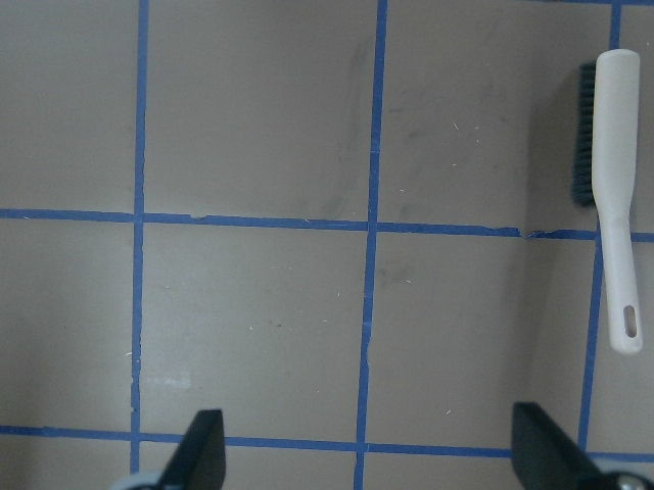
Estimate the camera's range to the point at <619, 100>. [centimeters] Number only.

42.5

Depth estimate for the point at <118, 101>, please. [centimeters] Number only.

48.3

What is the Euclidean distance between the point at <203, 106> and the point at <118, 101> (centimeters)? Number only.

8.8

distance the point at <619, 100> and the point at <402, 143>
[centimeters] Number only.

19.8

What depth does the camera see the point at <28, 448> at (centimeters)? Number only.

51.8

